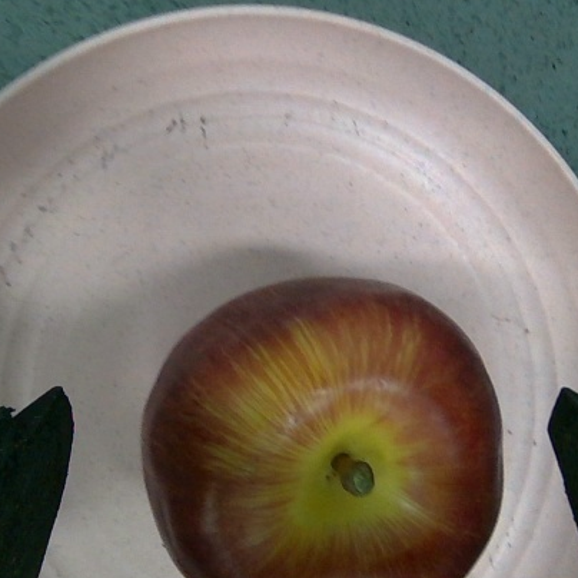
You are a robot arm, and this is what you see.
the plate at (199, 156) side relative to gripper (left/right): left
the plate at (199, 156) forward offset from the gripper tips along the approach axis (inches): 4
